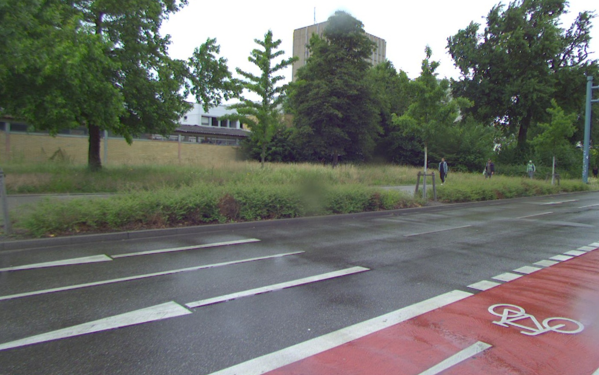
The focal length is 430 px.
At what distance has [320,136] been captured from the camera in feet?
94.3

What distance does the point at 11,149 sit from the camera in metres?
24.4

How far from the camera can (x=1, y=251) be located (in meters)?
7.22

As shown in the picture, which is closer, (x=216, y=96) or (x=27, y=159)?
(x=216, y=96)

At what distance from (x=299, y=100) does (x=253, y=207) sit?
68.2 feet

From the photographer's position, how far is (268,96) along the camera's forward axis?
2417 centimetres

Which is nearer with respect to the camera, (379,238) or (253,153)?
(379,238)

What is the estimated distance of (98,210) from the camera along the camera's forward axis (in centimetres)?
882

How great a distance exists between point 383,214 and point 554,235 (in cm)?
498

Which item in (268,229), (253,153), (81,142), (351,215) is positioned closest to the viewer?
(268,229)

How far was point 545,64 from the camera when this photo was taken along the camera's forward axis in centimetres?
3846

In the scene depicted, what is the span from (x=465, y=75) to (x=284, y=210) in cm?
3607

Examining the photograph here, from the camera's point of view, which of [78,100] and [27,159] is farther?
[27,159]

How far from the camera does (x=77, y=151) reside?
2691cm

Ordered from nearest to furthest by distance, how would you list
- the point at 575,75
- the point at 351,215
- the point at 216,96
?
the point at 351,215 < the point at 216,96 < the point at 575,75

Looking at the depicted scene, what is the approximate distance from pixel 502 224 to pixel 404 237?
3.94 meters

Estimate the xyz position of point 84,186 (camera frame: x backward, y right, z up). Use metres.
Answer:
(-14.80, -7.30, 0.06)

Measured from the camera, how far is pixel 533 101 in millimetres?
37759

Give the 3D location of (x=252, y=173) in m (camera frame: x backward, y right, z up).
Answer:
(-20.35, -2.22, 0.64)

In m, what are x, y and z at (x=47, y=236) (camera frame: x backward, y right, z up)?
(-8.10, -4.64, -0.86)

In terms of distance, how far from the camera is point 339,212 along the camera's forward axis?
1277cm

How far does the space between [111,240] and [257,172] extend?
12587mm

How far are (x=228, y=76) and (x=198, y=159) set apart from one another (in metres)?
13.1
